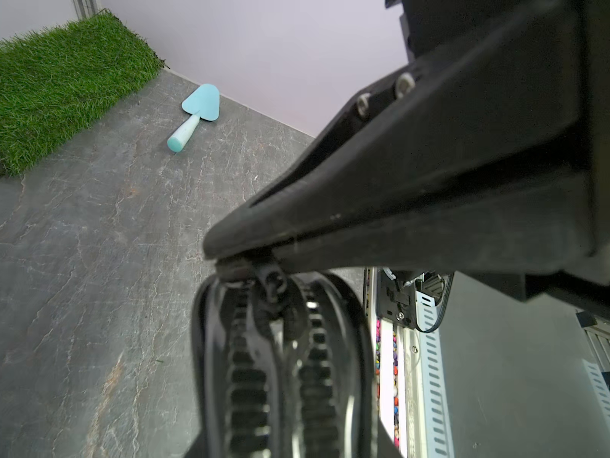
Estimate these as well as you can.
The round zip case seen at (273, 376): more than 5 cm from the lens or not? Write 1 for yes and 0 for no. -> 1
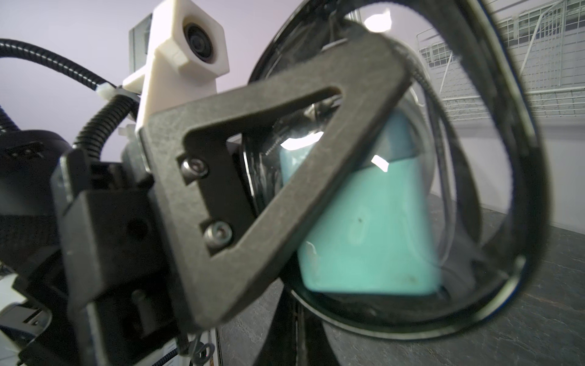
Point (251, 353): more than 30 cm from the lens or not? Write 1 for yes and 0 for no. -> 1
